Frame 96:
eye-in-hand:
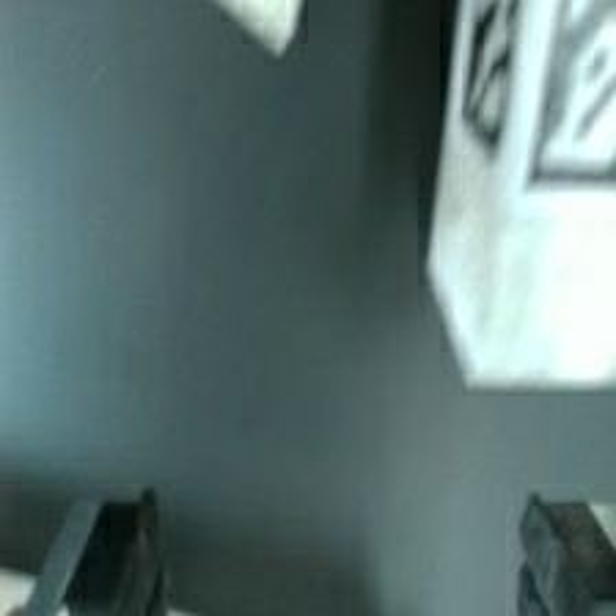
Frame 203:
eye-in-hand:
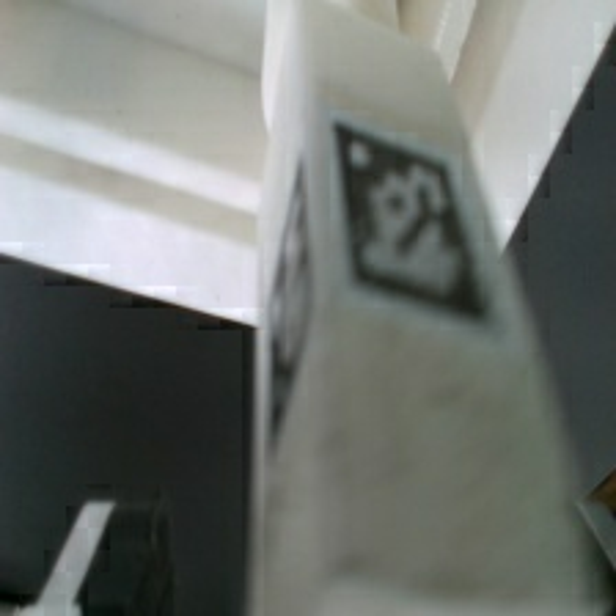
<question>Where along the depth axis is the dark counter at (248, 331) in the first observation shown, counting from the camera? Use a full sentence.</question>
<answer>Relative to the camera, the dark counter at (248, 331) in the first observation shown sits at a depth of 114 mm.</answer>
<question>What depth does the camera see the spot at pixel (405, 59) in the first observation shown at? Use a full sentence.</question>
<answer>The spot at pixel (405, 59) in the first observation shown appears at a camera distance of 98 mm.</answer>
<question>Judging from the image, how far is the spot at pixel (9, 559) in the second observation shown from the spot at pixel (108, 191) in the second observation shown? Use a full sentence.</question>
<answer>The distance from the spot at pixel (9, 559) in the second observation shown to the spot at pixel (108, 191) in the second observation shown is 263 mm.</answer>
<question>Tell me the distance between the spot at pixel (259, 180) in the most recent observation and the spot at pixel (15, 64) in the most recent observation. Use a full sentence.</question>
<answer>The estimated distance from the spot at pixel (15, 64) in the most recent observation to the spot at pixel (259, 180) in the most recent observation is 65 mm.</answer>
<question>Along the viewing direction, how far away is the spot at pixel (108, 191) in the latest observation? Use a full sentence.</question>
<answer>From the lens, the spot at pixel (108, 191) in the latest observation is about 116 mm away.</answer>
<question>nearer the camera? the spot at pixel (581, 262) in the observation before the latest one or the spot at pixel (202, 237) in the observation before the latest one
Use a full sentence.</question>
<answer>Of the spot at pixel (581, 262) in the observation before the latest one and the spot at pixel (202, 237) in the observation before the latest one, the shallower in depth is the spot at pixel (581, 262) in the observation before the latest one.</answer>
